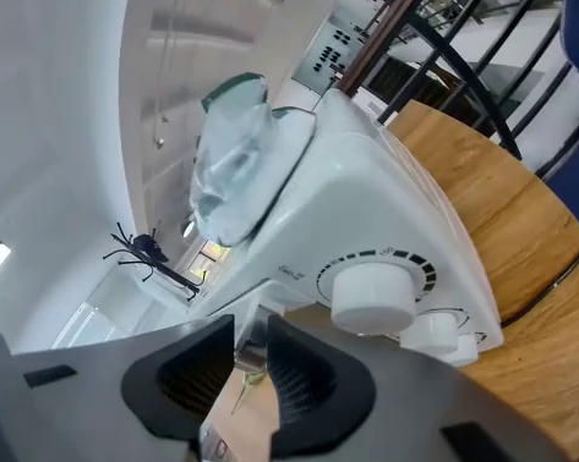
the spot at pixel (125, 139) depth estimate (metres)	0.98
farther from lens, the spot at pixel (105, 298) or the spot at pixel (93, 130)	spot at pixel (105, 298)
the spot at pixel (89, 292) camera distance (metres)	1.56
